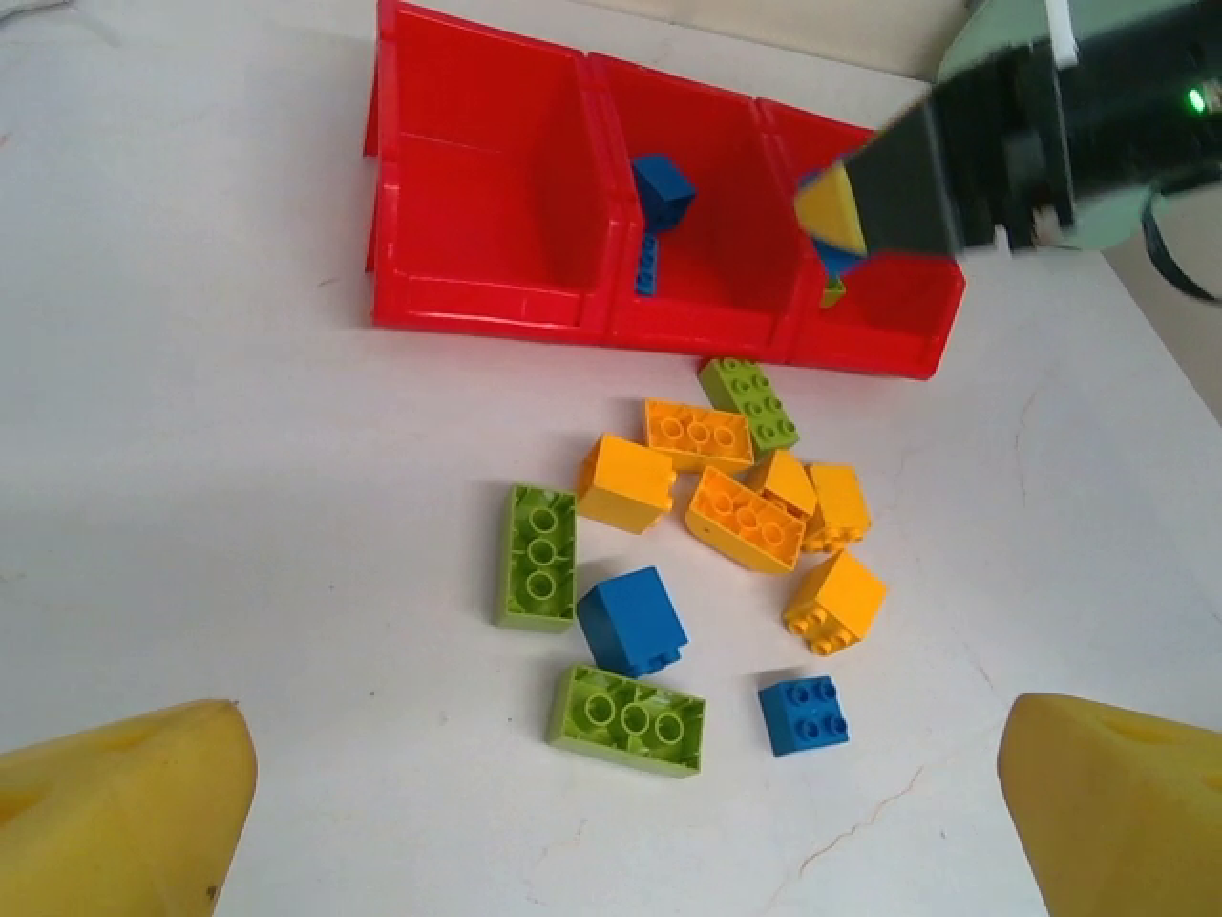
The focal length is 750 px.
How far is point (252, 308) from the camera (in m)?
0.367
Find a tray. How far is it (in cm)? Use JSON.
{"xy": [487, 302], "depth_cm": 37.4}
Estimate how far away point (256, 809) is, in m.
0.270
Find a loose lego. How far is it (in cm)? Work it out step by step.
Location: (741, 520)
Edges: (691, 496), (797, 557)
Size in the image = sqrt((797 - 691)^2 + (557 - 496)^2) = 122 px
True size: about 6.4 cm
Distance from the camera = focal length * true size / size in the image = 750 * 6.4 / 122 = 39.3 cm
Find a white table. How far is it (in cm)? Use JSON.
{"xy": [231, 478], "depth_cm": 32.3}
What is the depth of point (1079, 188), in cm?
25.9
